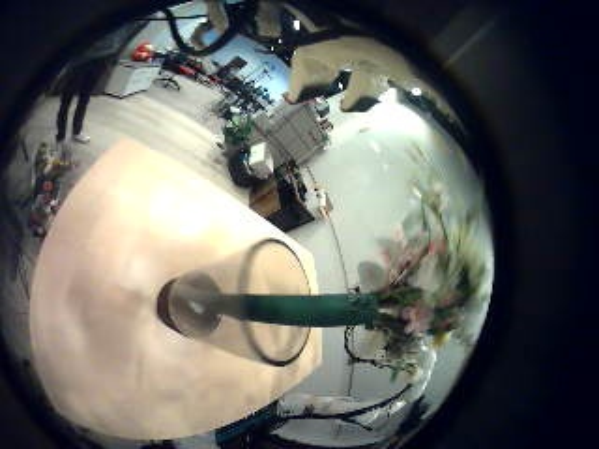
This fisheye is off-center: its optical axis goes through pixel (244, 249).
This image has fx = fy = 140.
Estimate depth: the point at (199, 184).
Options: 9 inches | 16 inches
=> 16 inches
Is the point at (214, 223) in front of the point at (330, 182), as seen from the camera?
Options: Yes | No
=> Yes
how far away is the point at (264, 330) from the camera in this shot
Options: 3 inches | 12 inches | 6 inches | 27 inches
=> 6 inches
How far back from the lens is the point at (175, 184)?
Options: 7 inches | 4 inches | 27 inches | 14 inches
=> 14 inches
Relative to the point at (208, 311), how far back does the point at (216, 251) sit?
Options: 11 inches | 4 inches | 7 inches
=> 11 inches
